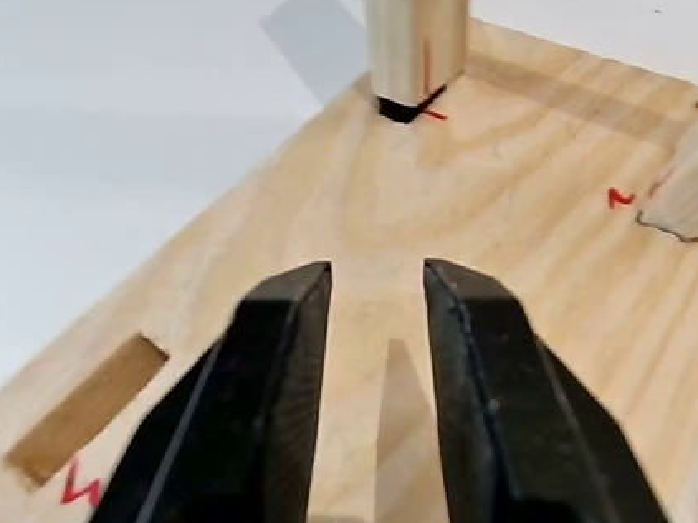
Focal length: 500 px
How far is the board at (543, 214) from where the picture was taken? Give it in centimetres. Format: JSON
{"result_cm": 14.0}

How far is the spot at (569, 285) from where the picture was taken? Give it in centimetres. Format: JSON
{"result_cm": 12.7}

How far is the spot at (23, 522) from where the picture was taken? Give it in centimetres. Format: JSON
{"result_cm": 10.7}

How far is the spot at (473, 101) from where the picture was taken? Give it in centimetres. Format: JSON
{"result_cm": 16.7}

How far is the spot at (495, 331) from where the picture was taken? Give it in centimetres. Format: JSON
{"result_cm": 7.1}

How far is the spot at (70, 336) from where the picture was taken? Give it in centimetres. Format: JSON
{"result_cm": 12.9}

